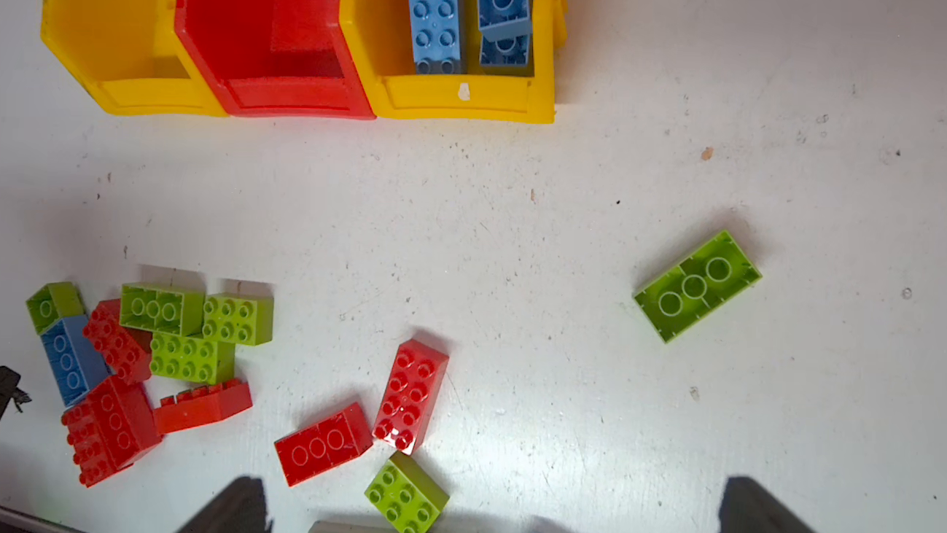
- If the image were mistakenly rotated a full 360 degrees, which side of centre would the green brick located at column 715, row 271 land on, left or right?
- Right.
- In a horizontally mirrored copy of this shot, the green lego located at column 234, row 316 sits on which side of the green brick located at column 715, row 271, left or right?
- Right.
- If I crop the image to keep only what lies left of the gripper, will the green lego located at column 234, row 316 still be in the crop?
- Yes.
